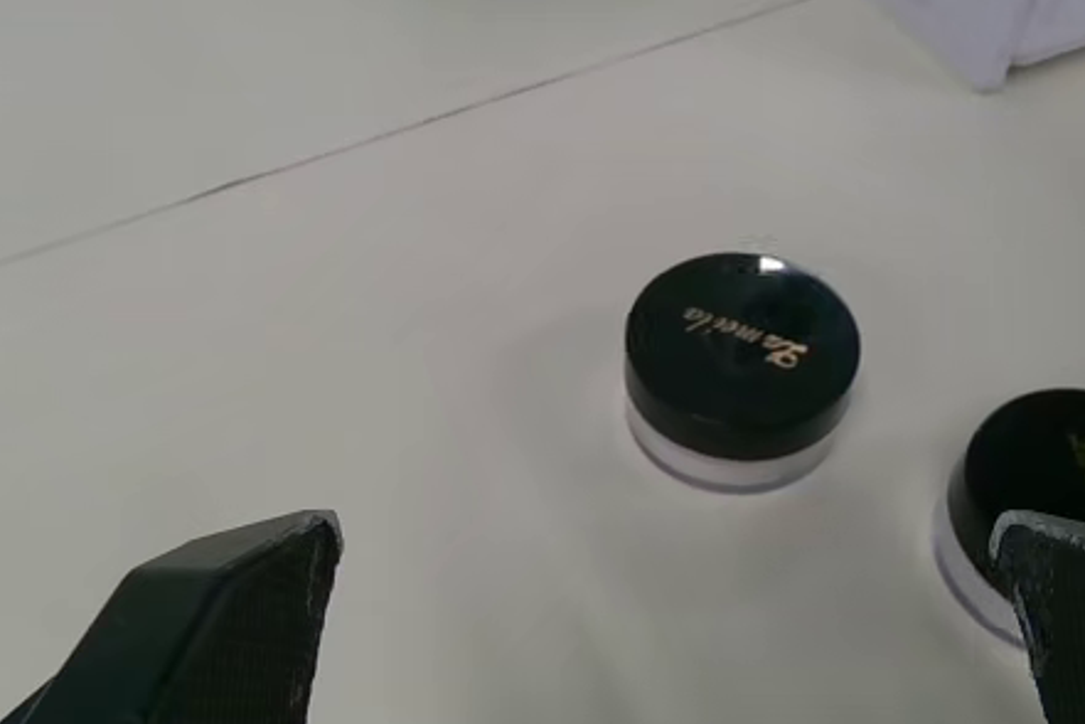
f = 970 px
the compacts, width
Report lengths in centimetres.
Around 5.2 cm

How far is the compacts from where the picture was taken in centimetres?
Around 21.7 cm

